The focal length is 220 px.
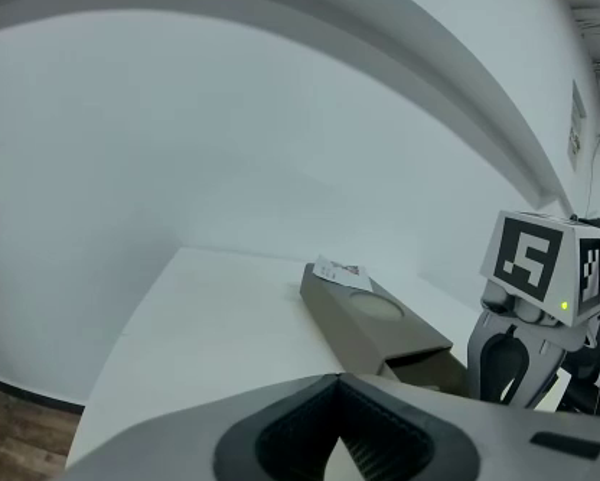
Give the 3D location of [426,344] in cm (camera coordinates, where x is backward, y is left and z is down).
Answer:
(-20.0, -13.9, 11.5)

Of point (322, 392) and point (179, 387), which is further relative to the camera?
point (179, 387)

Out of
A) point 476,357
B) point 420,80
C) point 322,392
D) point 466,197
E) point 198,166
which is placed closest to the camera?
point 322,392

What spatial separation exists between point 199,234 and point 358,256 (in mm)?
459

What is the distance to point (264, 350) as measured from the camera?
0.810 feet

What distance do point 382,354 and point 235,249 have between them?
470 millimetres

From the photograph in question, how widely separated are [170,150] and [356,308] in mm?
521

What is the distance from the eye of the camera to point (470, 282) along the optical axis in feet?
2.938

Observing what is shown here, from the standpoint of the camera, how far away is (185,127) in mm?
467

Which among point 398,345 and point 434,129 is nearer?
point 398,345

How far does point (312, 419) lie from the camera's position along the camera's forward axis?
0.234ft

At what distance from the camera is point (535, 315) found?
0.345 feet

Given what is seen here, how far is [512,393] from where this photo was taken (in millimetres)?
104

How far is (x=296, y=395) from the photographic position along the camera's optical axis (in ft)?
0.251

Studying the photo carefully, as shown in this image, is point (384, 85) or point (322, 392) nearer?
point (322, 392)

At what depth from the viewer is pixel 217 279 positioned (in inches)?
15.89

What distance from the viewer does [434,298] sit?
555mm

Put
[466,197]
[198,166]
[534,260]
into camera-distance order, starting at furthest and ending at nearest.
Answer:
[466,197], [198,166], [534,260]

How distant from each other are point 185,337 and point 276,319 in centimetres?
12.9

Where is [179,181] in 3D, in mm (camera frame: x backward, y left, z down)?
(-495, 284, -143)

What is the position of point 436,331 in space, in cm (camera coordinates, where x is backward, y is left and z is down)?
(-23.4, -17.7, 11.7)

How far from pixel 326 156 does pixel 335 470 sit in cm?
60.5

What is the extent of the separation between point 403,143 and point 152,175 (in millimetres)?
683
